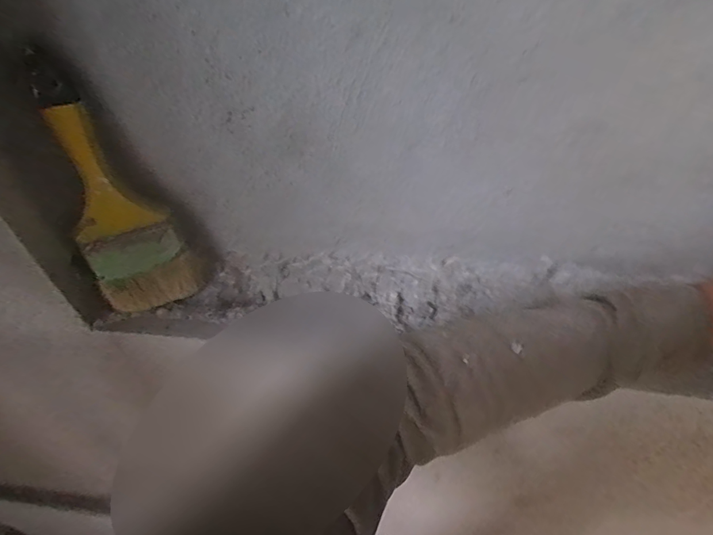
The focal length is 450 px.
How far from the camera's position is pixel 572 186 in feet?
1.078

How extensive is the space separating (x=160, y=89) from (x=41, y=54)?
0.072 metres

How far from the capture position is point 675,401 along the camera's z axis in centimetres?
34.8

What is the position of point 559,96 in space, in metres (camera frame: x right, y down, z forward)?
(0.128, -0.108, 0.285)

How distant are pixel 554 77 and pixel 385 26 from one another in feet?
0.354

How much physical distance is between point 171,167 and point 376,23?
19.3cm

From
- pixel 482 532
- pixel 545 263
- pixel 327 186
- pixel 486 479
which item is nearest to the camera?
pixel 327 186

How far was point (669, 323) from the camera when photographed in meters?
0.271

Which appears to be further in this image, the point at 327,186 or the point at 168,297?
the point at 168,297

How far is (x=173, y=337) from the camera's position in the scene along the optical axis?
0.394 m

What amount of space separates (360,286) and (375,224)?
0.065 meters

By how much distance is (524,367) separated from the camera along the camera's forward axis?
287 millimetres

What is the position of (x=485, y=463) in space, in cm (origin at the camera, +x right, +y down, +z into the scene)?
(13.8, 20.9, 48.3)

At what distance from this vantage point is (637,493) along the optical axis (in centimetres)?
49.7

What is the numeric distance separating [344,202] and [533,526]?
0.555 m

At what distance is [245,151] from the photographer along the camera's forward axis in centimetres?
34.0

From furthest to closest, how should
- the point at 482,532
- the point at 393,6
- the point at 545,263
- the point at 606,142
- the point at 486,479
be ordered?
the point at 482,532, the point at 486,479, the point at 545,263, the point at 606,142, the point at 393,6

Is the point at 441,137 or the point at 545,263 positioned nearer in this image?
the point at 441,137

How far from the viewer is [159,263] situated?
15.32 inches

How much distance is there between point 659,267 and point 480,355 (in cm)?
20.6

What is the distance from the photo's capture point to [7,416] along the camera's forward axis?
0.635 m

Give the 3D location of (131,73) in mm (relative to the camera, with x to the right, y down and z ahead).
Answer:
(-153, -132, 308)
